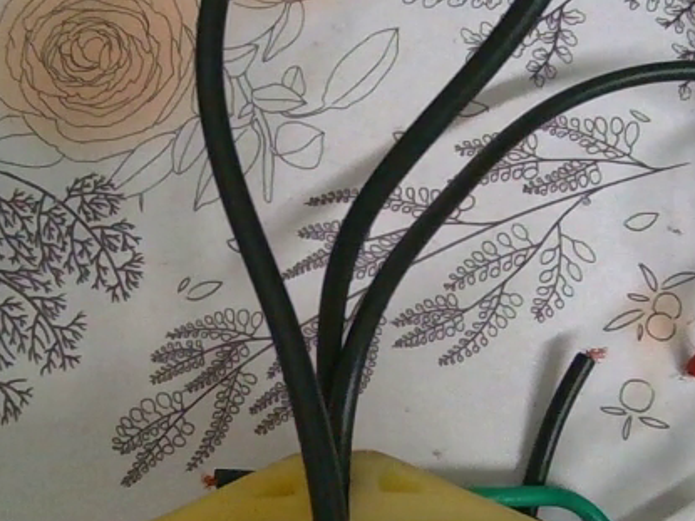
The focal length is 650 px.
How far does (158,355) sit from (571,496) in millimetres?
70

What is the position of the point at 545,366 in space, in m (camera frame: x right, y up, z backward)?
(0.033, -0.018, -0.111)

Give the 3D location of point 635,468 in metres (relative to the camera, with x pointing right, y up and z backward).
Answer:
(0.047, -0.034, -0.109)

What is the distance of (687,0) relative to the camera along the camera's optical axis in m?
0.13

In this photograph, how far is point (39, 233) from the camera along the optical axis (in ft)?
0.36

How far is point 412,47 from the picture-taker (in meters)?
0.12

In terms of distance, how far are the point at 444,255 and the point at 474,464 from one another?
0.04 meters

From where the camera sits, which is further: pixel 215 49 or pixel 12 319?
pixel 12 319

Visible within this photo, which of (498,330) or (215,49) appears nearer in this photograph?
(215,49)

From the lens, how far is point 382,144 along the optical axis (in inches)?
4.61

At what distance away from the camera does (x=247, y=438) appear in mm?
105

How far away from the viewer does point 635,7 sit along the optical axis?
0.13m

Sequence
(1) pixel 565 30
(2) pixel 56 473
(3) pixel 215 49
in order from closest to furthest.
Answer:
(3) pixel 215 49 → (2) pixel 56 473 → (1) pixel 565 30

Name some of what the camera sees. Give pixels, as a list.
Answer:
- green strand (548, 500)

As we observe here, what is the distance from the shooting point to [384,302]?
8.9 cm

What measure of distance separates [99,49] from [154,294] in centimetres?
4.7

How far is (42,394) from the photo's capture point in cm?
10.4

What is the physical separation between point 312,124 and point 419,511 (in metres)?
0.07
